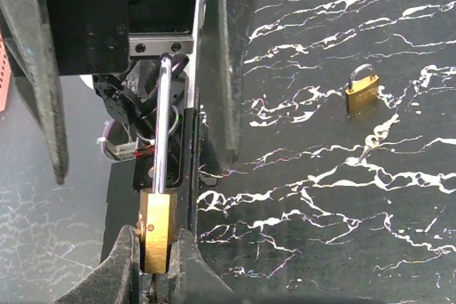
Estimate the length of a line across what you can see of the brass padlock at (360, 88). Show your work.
Real size: about 3.6 cm
Edge pixels: (346, 88), (377, 88)
Apparent size = 377 - 346 = 31 px
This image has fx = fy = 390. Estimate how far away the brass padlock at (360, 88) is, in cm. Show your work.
Distance from the camera = focal length * real size / apparent size = 390 * 3.6 / 31 = 45.3 cm
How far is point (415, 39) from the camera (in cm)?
45.5
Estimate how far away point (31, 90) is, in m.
0.19
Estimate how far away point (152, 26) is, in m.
0.21
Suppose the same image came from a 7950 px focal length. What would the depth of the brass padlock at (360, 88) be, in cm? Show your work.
Distance from the camera = focal length * real size / apparent size = 7950 * 3.6 / 31 = 923.2 cm
